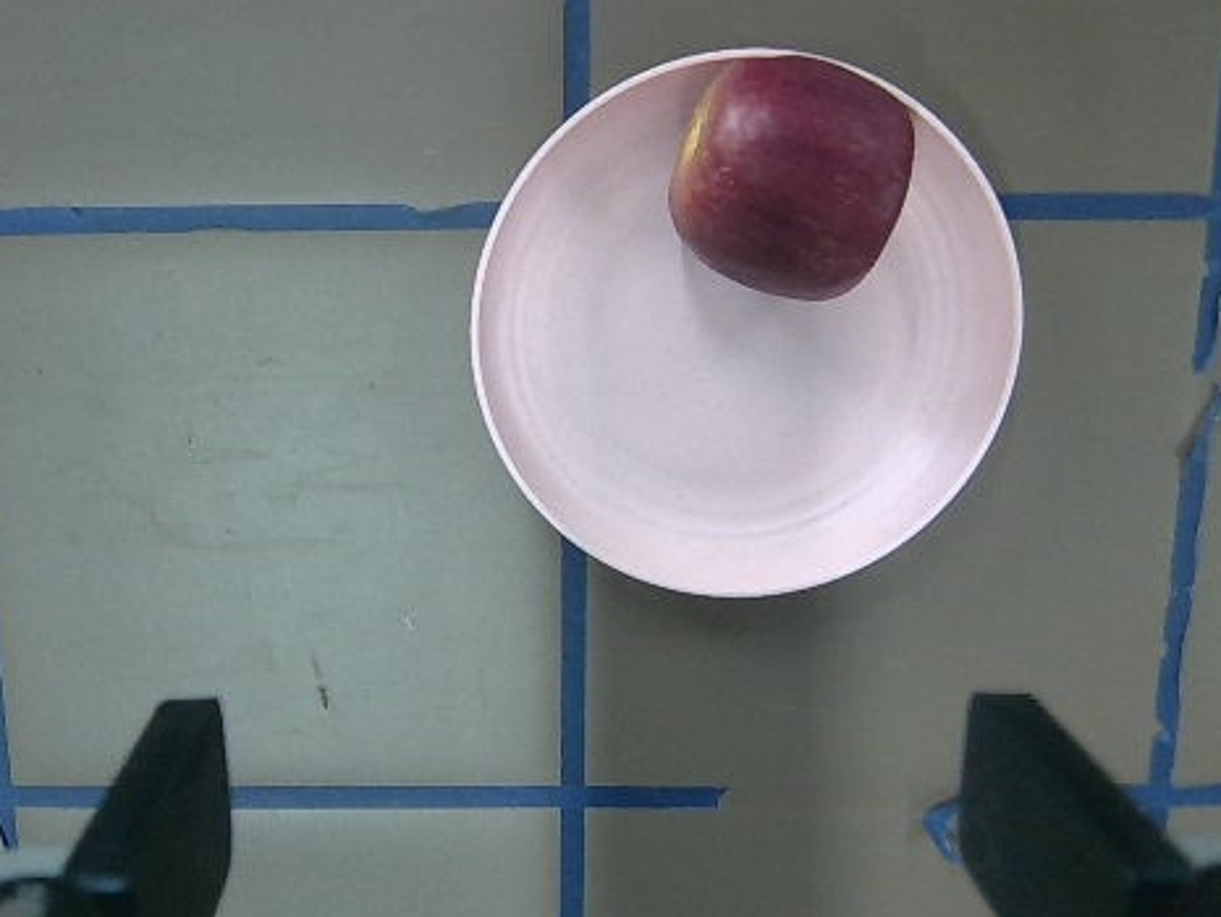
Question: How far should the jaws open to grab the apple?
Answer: The span of the apple from edge to edge is 7.3cm.

